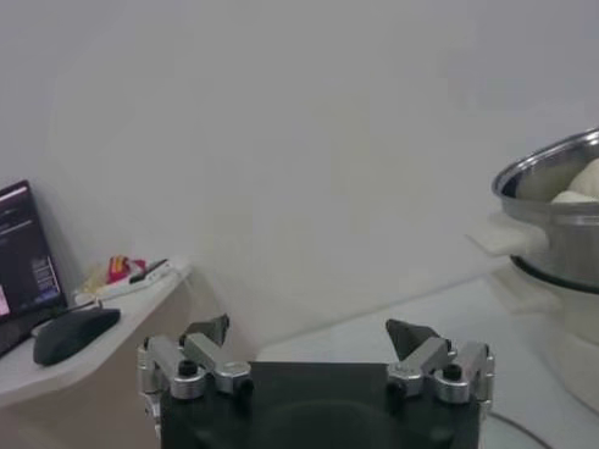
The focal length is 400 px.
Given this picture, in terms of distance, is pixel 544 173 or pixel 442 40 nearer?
pixel 544 173

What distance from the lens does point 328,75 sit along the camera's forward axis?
2.151 feet

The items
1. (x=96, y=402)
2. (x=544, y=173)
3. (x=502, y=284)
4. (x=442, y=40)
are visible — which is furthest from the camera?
(x=96, y=402)

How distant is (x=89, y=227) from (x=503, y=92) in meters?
0.760

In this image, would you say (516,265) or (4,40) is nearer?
(516,265)

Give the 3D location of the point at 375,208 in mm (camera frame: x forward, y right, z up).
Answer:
(696, 130, 28)

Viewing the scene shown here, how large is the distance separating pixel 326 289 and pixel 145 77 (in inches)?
19.22

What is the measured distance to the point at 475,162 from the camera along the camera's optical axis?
66.5 cm

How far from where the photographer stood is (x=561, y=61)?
0.615m

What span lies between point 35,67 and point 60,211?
258 millimetres

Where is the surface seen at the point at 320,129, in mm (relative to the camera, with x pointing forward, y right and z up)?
(676, 35, 159)

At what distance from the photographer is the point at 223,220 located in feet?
2.379

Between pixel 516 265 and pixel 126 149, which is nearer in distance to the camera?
pixel 516 265

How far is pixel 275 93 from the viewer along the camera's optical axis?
669 millimetres

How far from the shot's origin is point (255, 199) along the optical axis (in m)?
0.712

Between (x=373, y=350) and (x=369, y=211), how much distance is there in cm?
23.1

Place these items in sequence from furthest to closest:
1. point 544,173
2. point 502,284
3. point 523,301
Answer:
point 544,173
point 502,284
point 523,301

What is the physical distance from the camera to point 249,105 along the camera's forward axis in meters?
0.677

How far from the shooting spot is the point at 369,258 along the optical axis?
2.350 ft

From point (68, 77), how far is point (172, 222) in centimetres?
30.9

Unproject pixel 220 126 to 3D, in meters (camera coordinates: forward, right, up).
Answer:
(0.689, -0.137, 0.169)

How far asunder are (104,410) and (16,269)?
34.5 cm

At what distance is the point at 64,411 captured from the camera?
843 millimetres
